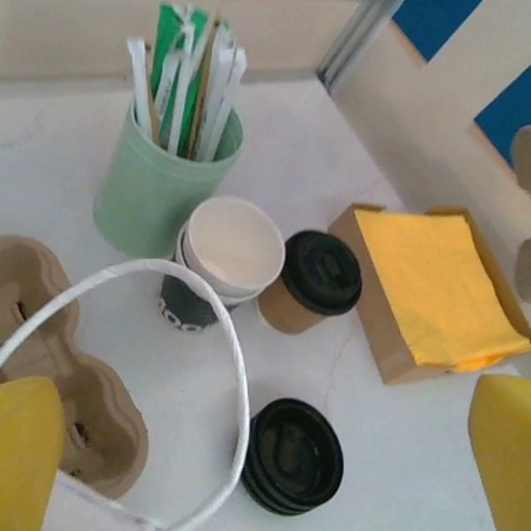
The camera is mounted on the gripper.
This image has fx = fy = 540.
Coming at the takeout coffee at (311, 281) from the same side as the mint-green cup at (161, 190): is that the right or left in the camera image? left
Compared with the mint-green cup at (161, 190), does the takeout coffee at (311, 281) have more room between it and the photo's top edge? yes
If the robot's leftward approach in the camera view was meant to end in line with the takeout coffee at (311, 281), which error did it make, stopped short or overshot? overshot
